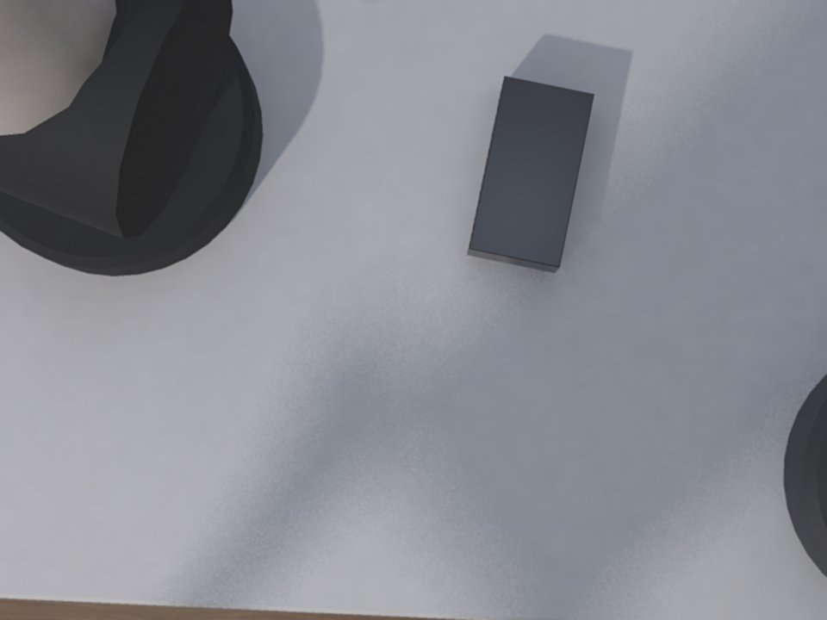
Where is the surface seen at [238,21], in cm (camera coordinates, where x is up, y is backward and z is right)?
(11.9, -54.7, -7.3)

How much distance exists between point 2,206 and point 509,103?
20.1 cm

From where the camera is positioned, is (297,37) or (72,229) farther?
(297,37)

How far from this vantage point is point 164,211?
50.5cm

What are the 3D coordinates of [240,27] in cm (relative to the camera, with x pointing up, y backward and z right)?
(11.7, -54.7, -7.1)

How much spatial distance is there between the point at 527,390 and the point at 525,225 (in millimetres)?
68

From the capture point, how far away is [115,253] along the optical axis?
50.4 cm

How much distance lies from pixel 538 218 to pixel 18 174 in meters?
0.208

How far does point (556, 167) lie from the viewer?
52.1 cm

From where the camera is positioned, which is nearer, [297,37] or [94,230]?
[94,230]

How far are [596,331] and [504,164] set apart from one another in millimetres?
78

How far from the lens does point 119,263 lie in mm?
506

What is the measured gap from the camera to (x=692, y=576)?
52.8 centimetres

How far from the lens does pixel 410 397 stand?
1.752 ft

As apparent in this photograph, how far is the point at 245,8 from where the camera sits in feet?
1.796

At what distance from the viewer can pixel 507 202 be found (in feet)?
1.706

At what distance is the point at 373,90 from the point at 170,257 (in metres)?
0.108

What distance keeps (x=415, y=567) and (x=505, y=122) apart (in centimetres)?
18.1

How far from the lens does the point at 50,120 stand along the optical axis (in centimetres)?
38.3

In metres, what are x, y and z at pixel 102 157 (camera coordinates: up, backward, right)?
(0.044, -0.384, -0.090)
